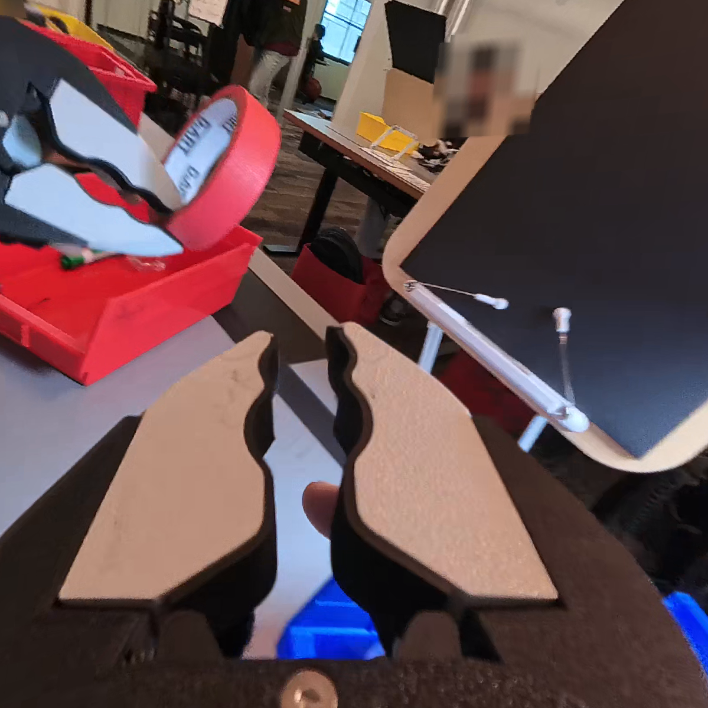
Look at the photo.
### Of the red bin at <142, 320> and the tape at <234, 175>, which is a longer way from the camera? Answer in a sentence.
Between the red bin at <142, 320> and the tape at <234, 175>, the more distant from the lens is the red bin.

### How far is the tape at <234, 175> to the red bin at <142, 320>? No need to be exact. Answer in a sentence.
The 3D distance between the tape at <234, 175> and the red bin at <142, 320> comes to 10 inches.

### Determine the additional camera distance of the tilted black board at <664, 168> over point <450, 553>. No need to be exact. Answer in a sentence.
Taking point <450, 553> as the reference, the tilted black board at <664, 168> is farther away by 14 inches.

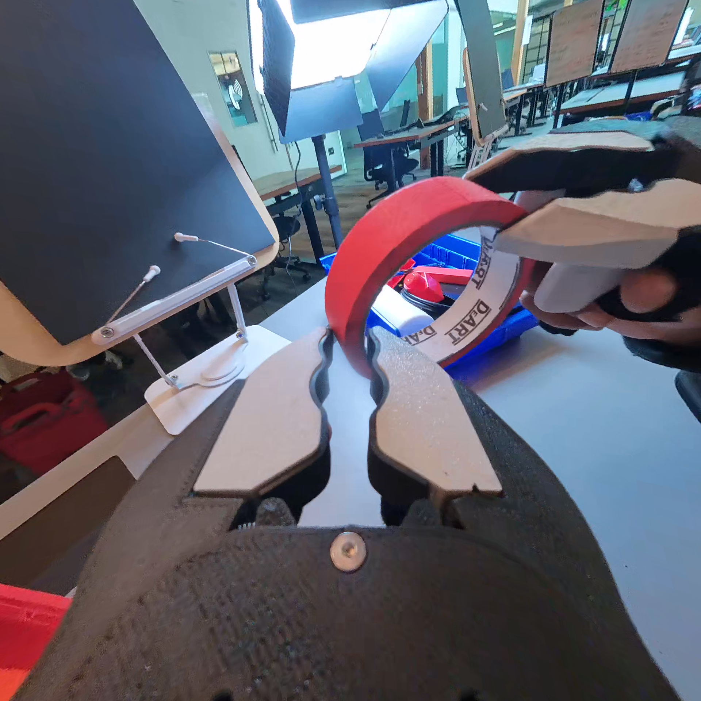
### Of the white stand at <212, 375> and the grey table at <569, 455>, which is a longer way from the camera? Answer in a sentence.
Between the white stand at <212, 375> and the grey table at <569, 455>, the more distant from the lens is the white stand.

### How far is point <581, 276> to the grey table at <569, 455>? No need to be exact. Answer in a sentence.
The 3D distance between point <581, 276> and the grey table at <569, 455> comes to 9 inches.

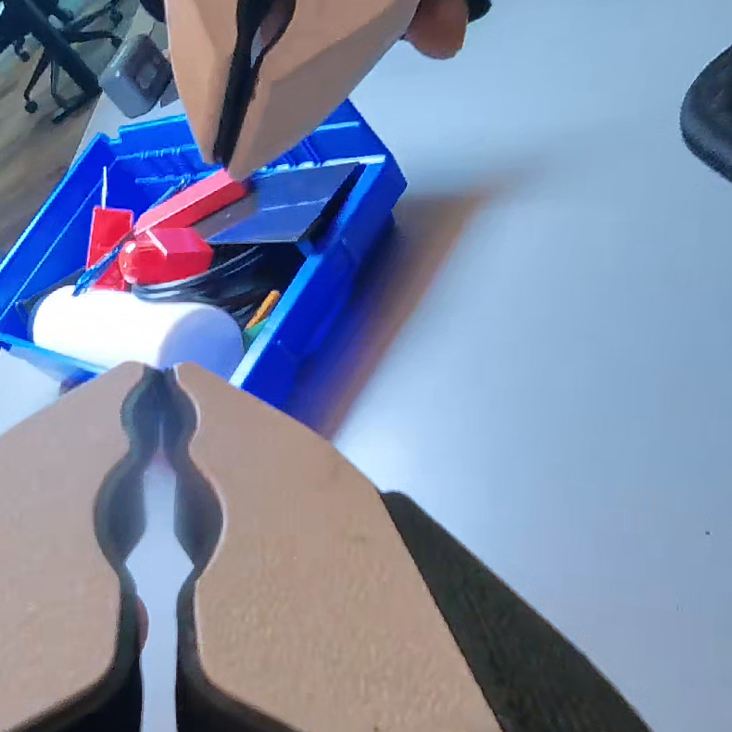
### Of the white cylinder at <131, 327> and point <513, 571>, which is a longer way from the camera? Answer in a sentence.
Between the white cylinder at <131, 327> and point <513, 571>, the more distant from the lens is the white cylinder at <131, 327>.

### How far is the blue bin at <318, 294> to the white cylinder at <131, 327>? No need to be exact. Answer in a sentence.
The 3D distance between the blue bin at <318, 294> and the white cylinder at <131, 327> comes to 5 inches.

